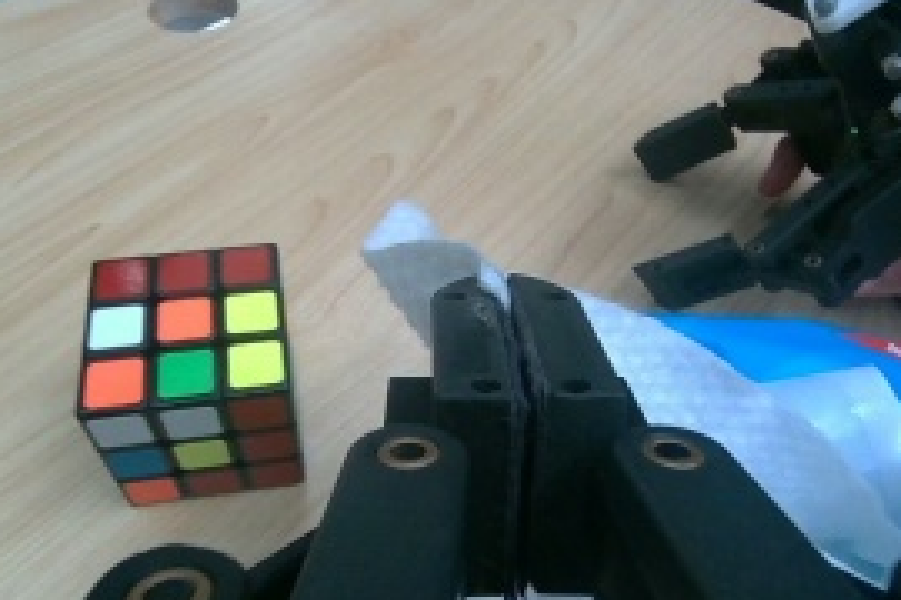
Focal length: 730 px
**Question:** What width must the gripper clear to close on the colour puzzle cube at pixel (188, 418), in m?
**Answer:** approximately 0.054 m

